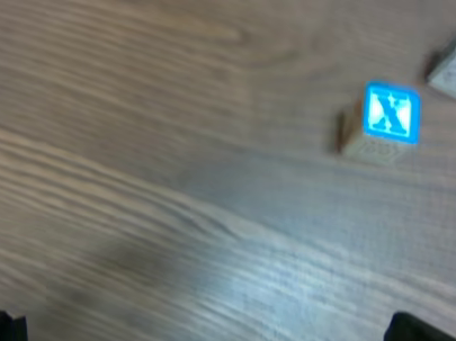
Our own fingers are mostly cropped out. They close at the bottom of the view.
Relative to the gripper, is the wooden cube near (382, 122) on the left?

No

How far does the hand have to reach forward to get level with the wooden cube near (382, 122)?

Roughly 0.127 m

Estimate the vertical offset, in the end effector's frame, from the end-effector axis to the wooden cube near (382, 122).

Up 0.025 m

